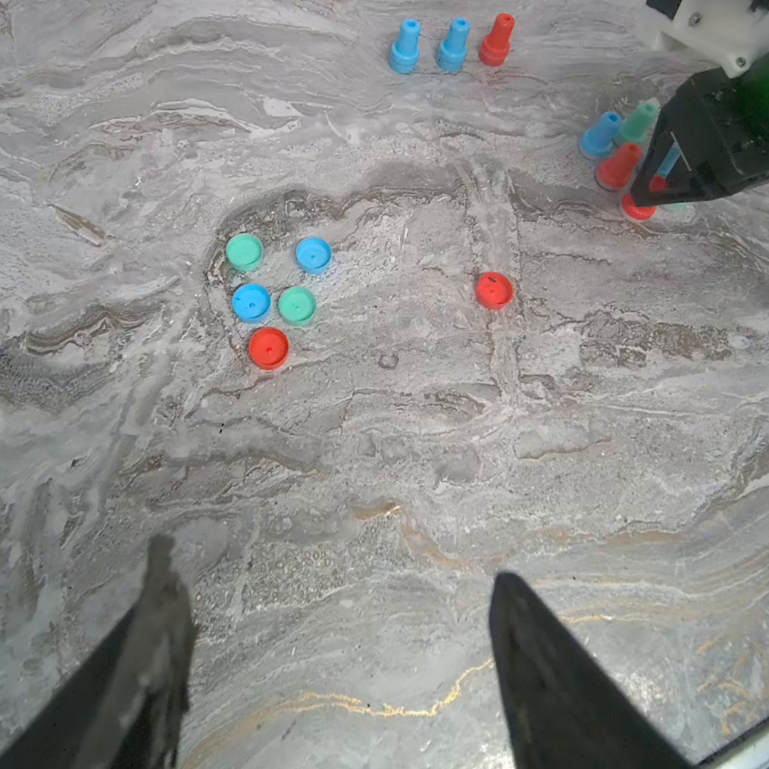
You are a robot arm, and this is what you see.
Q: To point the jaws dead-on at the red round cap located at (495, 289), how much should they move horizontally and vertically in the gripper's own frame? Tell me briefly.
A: You'd move 0.116m right and 0.067m down.
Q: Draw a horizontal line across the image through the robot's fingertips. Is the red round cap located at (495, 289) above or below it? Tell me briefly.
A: The red round cap located at (495, 289) appears above the robot's fingertips in the image.
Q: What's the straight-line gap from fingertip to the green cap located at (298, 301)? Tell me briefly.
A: I estimate 0.270m.
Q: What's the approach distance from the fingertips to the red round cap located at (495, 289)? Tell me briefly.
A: Roughly 0.284m.
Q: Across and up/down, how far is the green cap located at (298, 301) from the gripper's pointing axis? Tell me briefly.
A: Move 0.029m left and 0.065m down.
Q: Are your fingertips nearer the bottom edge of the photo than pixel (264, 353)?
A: Yes.
